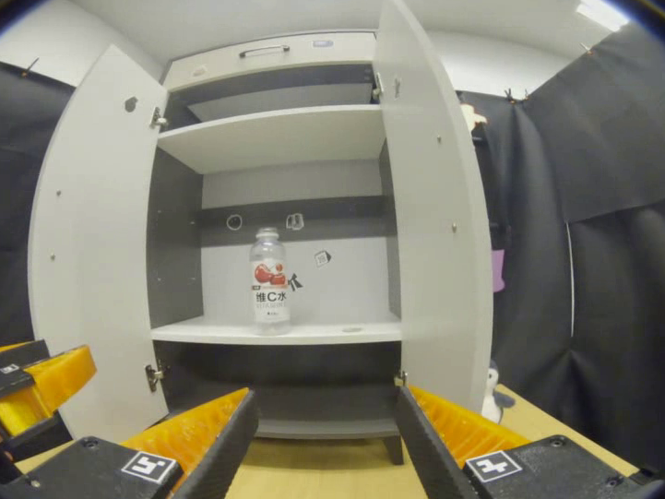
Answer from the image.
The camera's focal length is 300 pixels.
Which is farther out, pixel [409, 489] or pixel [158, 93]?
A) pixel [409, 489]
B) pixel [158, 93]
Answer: B
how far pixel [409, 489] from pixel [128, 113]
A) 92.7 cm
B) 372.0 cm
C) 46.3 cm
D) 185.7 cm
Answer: A
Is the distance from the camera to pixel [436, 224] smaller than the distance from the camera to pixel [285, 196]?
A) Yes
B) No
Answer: A
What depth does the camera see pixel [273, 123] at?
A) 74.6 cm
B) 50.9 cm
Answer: B
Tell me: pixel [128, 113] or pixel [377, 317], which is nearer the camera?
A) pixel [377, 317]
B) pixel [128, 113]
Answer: B
